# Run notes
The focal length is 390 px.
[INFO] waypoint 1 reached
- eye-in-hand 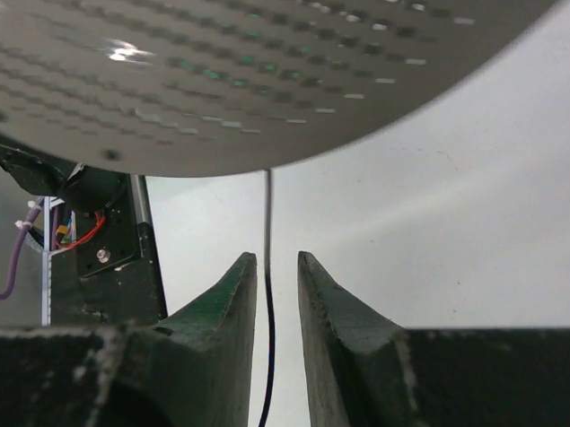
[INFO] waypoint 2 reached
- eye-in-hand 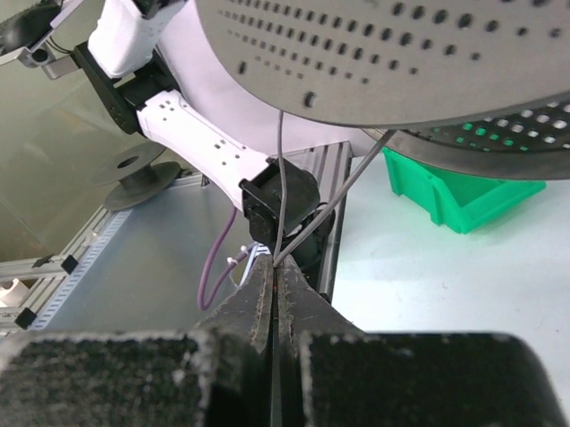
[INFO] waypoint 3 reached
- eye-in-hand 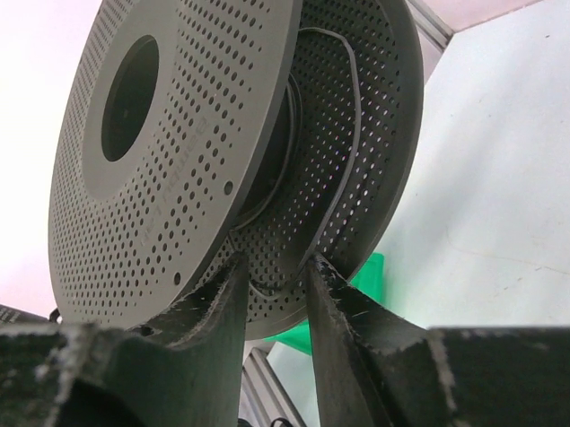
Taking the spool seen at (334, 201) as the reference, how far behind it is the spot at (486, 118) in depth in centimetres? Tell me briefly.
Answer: 39.7 cm.
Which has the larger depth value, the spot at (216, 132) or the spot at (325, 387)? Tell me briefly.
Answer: Looks like the spot at (216, 132).
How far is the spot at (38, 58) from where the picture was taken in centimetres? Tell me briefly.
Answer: Maybe 55.8 cm.
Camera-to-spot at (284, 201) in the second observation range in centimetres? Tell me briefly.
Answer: About 42.3 cm.
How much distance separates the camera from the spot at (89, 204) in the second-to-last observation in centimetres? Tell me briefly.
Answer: Estimated at 129.0 cm.
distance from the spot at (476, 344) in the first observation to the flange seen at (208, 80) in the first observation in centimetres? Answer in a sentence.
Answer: My estimate is 6.7 cm.
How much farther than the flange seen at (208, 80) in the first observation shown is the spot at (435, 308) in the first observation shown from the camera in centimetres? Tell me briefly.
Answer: Around 24.0 cm, I think.
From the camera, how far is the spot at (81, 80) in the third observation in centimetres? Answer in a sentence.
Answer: It's about 22.6 cm away.
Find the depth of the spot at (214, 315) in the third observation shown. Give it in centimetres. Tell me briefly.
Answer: Approximately 8.6 cm.
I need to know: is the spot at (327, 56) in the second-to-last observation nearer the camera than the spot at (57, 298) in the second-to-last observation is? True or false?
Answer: True
